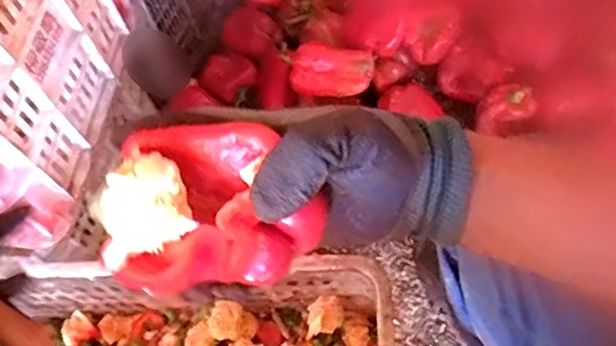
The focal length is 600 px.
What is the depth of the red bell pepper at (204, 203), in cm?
31.7
